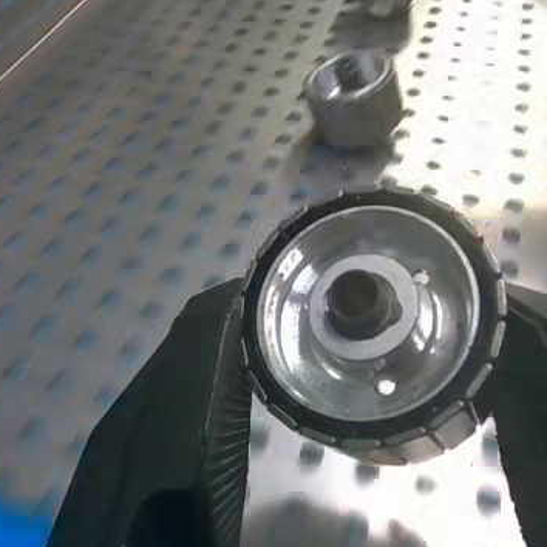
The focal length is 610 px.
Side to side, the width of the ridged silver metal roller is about 3.9cm.
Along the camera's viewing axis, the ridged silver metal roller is 8.7cm out.
